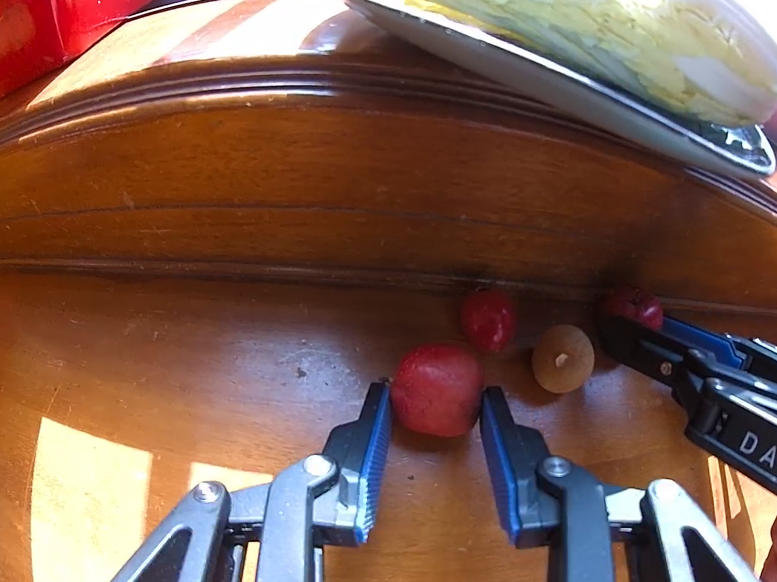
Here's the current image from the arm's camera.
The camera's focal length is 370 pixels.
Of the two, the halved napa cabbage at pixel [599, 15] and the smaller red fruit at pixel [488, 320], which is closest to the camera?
The halved napa cabbage.

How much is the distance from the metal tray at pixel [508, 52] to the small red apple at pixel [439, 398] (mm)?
95 millimetres.

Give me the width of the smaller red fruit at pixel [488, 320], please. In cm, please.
2.3 centimetres.

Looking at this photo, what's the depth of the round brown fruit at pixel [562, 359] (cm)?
13.9 centimetres.

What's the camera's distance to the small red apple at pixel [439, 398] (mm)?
112 millimetres.

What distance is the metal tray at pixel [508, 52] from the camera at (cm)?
5.2 centimetres.

